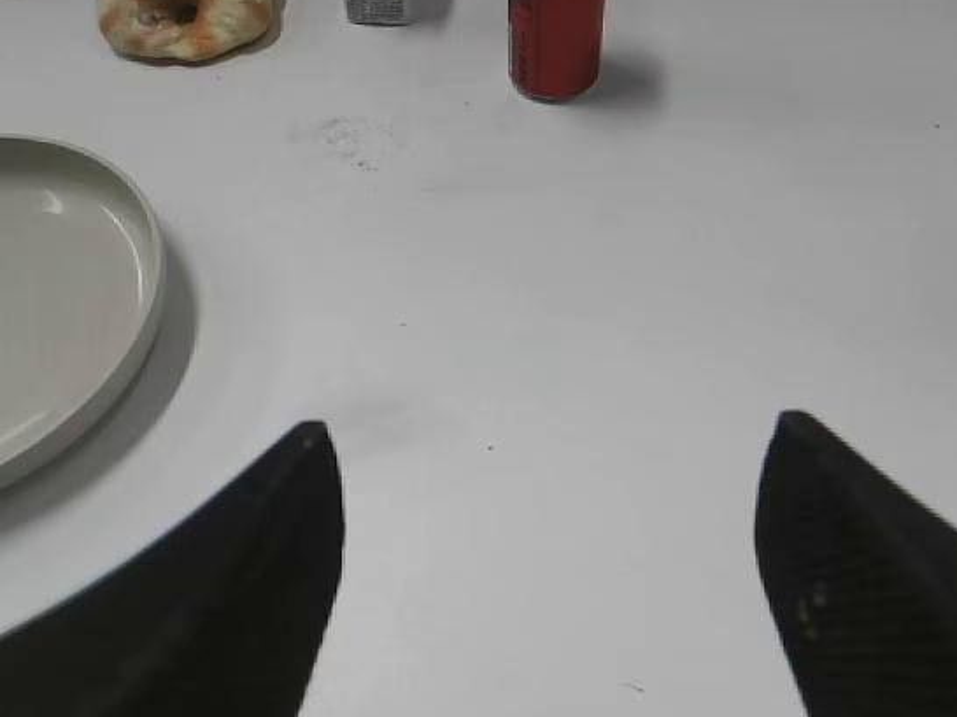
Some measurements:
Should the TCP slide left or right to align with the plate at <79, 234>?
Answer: left
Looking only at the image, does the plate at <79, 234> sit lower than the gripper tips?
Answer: no
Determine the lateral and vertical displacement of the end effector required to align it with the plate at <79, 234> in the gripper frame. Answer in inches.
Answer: left: 9 inches; down: 3 inches
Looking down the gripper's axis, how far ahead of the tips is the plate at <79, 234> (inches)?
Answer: 12 inches
